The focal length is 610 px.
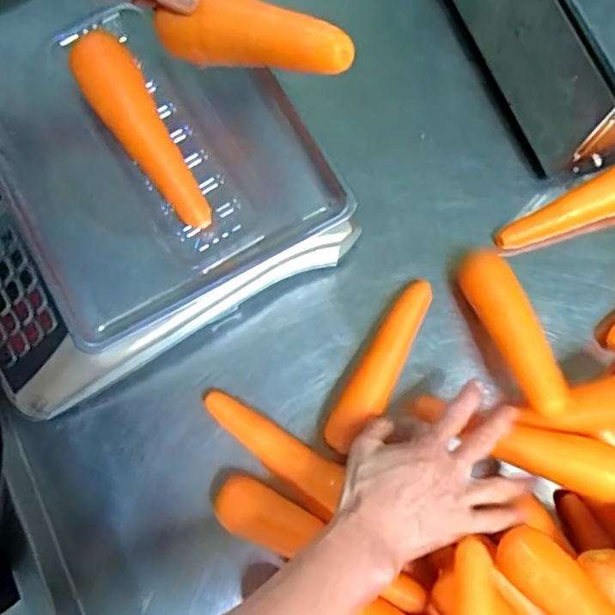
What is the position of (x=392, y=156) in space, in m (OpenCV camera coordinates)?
(0.087, -0.155, 0.623)

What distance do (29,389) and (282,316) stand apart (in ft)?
0.765

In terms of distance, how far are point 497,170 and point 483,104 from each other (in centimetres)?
7.3

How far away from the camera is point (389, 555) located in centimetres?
40.6

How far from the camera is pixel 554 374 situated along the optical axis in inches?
19.36

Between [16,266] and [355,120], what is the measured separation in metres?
0.360

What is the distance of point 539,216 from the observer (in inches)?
22.50

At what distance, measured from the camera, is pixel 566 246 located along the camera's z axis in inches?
23.73

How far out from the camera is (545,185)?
24.01 inches

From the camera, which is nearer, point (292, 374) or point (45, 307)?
point (45, 307)

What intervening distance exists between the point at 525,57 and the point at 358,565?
17.92 inches

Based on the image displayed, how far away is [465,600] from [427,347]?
0.738 ft

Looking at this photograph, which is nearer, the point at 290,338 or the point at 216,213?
the point at 216,213

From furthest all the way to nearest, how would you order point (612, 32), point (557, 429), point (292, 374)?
point (292, 374) > point (557, 429) > point (612, 32)

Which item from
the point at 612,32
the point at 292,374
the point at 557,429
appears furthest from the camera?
the point at 292,374

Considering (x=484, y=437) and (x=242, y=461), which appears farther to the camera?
(x=242, y=461)

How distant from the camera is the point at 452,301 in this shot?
57.8cm

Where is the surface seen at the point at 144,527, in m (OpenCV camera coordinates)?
(-0.145, 0.196, 0.538)

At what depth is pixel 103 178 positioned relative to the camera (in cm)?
49.7

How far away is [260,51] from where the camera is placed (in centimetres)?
36.1

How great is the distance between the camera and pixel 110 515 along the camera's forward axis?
21.37 inches

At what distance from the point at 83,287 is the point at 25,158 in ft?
0.402

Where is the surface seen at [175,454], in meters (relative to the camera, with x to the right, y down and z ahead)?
(-0.120, 0.134, 0.550)
